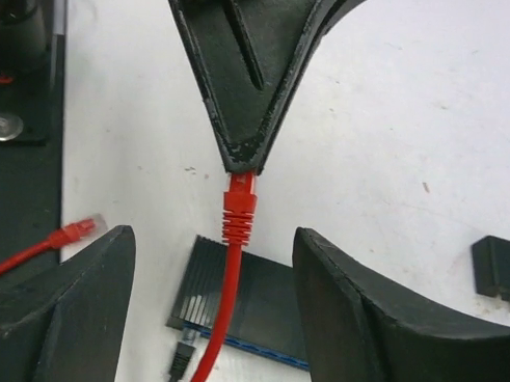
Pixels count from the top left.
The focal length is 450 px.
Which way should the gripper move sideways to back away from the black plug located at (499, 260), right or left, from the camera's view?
left
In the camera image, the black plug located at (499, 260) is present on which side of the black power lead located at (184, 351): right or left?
right
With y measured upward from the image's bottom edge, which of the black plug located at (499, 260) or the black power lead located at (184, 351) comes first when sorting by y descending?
the black plug
